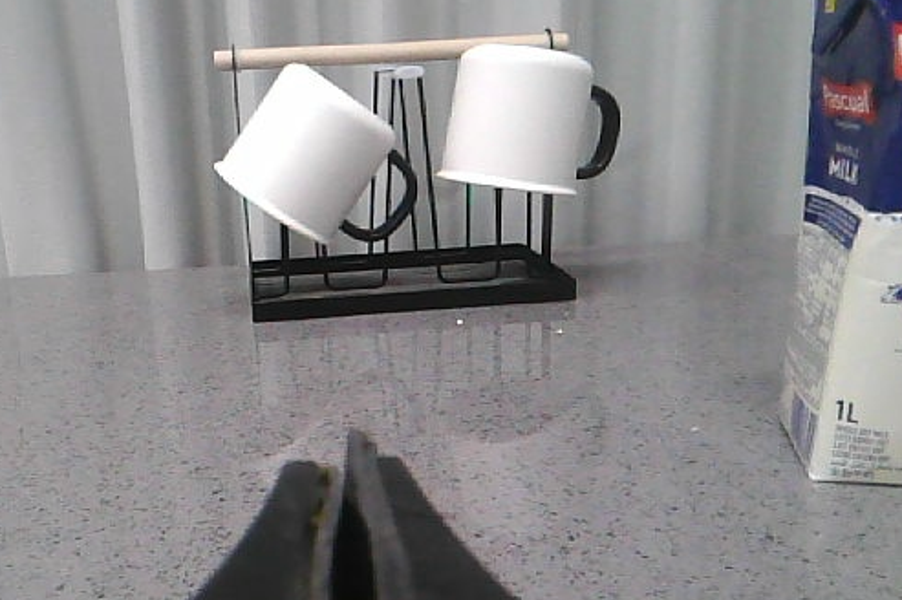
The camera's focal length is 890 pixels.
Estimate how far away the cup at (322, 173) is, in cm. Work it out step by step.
True size ≈ 8.8 cm
Endpoints: (285, 226), (368, 110)
Apparent size = √((368 − 285)² + (226 − 110)²) = 143 px
Depth = focal length × true size / apparent size = 890 × 8.8 / 143 = 54.8 cm
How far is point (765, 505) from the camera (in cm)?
34.6
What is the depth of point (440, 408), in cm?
45.1
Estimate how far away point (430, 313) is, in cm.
61.1
